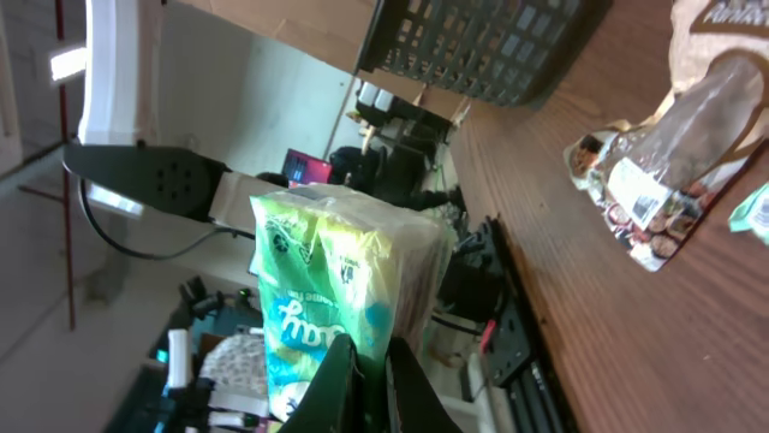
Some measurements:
Where would you grab the pouch @ (691,132), its left or right side, to pull it in toward the middle of the image? Answer: left
To crop the pouch @ (691,132) out of the photo while keeping the packet @ (323,289), which edge should you trim from: top or bottom? Answer: top
In a Ken Burns effect going from the pouch @ (691,132) to the packet @ (323,289), does the view drift right or left? Answer: left
If y increases upward from the bottom of the image, is the y of the packet @ (323,289) minus the y of the pouch @ (691,132) positive or negative? Answer: negative
